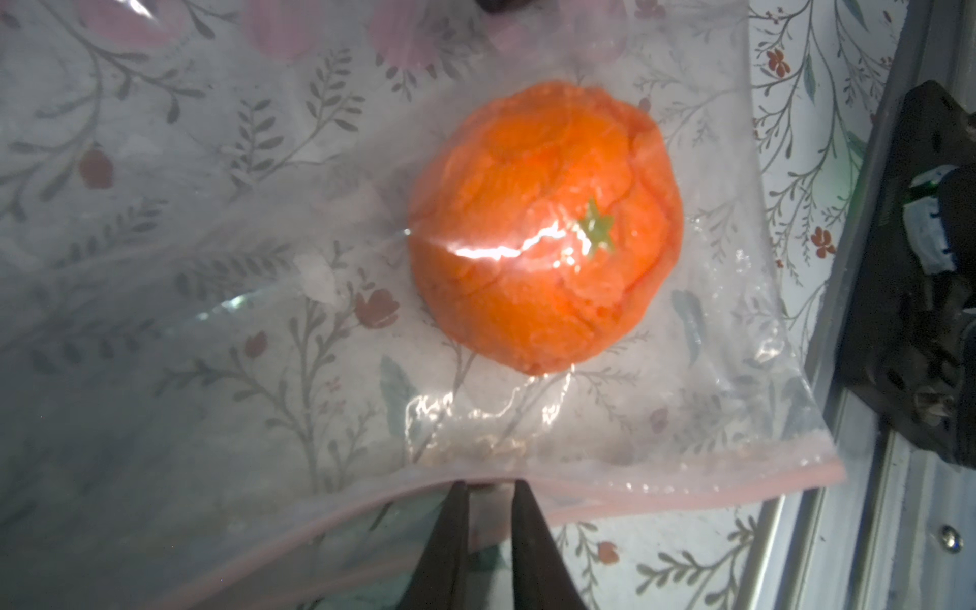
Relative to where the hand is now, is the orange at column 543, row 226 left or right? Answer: Right
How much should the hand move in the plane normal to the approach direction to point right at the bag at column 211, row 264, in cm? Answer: Left by 7.6 cm; up by 5.5 cm
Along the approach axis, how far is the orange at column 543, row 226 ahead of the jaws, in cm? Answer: 1.4 cm
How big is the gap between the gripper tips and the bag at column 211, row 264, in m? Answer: 0.097 m
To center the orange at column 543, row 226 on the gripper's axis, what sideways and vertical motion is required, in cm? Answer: Right by 1.2 cm; up by 6.8 cm
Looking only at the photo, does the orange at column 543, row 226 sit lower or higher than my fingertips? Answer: Higher
